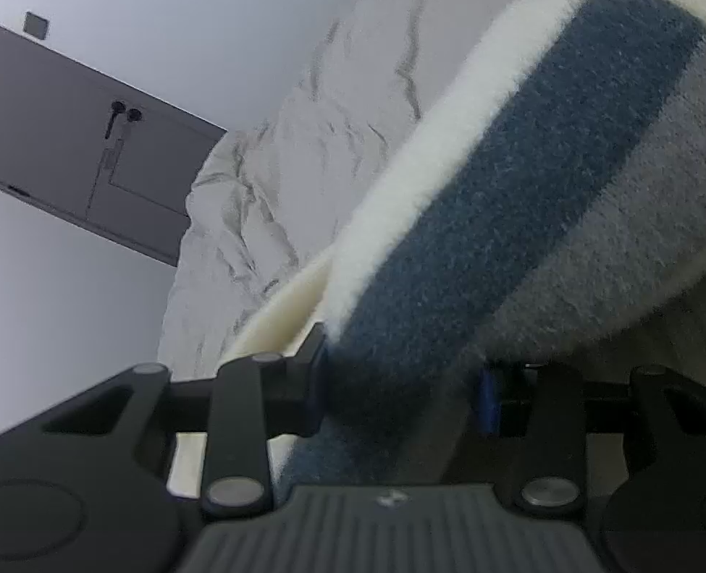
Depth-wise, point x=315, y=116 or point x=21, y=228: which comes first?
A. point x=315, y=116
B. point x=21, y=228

A.

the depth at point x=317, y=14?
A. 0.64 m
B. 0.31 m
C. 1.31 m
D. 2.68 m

C.

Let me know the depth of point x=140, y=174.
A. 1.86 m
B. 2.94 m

A.

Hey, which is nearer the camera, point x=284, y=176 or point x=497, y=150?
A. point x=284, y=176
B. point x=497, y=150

B.

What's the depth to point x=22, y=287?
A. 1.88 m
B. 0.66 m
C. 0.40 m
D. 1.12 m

A.

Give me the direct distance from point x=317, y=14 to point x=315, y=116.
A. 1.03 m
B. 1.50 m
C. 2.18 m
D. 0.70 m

D.

